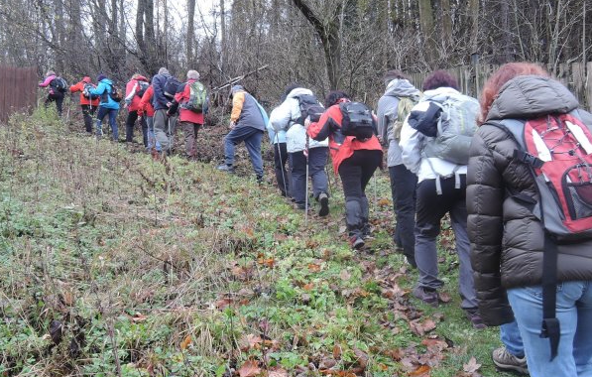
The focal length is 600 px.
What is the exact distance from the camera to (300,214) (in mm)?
8832

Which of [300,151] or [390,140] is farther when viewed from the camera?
[300,151]

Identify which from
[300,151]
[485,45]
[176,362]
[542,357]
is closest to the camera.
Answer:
[542,357]

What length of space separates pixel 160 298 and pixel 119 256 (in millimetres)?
948

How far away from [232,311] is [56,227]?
2860 mm

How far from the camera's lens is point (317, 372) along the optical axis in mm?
4095

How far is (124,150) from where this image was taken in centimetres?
1355

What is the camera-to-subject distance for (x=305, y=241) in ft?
23.1

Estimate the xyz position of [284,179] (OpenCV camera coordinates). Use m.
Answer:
(-0.21, -0.16, 10.44)

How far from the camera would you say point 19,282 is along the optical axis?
16.1ft

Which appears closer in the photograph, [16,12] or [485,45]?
[485,45]

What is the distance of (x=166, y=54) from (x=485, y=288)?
1772 centimetres

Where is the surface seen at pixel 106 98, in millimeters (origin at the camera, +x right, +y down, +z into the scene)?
(-4913, -2326, 15588)

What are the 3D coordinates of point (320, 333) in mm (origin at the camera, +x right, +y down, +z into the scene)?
(189, 1113, 4589)

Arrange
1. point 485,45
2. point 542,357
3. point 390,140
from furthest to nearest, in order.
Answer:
point 485,45 > point 390,140 > point 542,357

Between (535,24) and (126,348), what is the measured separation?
14.8m

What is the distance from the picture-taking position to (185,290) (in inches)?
202

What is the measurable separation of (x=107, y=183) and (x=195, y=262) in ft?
12.6

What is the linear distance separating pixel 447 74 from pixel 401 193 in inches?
64.7

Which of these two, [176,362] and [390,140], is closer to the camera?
[176,362]

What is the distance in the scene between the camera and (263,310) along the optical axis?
4889 millimetres

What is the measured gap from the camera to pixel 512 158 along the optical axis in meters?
2.73

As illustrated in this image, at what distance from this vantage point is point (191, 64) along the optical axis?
19.0 m
